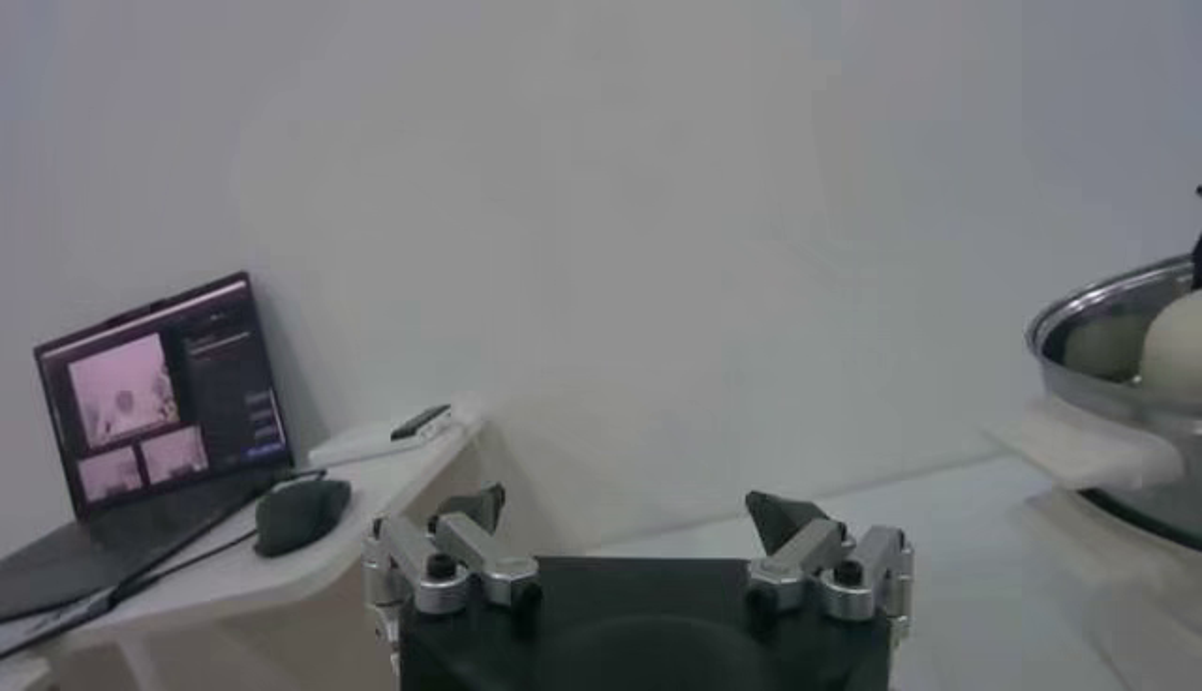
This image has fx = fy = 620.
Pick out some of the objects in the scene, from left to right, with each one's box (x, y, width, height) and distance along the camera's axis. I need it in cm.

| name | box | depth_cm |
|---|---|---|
| black laptop | [0, 274, 293, 348] | 81.1 |
| black computer mouse | [254, 481, 97, 77] | 49.3 |
| metal pan | [1027, 255, 175, 291] | 27.6 |

